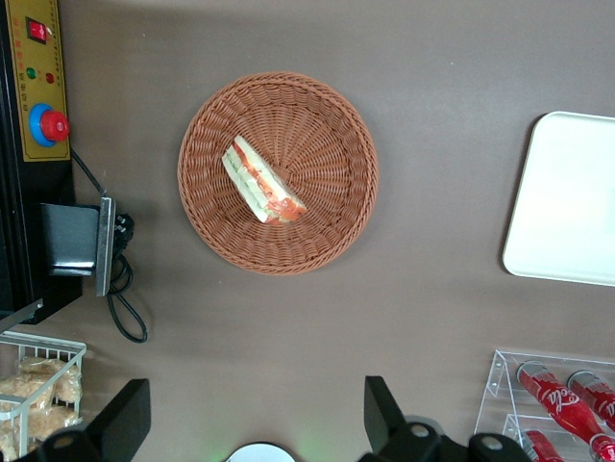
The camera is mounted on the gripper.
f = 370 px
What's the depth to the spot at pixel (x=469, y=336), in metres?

Approximately 0.659m.

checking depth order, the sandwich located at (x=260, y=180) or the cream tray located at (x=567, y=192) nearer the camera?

The nearer one is the sandwich.

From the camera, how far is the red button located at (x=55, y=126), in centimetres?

Its depth is about 50.7cm.

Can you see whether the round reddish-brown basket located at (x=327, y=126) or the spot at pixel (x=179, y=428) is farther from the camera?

It's the spot at pixel (x=179, y=428).

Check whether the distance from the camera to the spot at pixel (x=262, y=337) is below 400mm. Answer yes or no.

No.

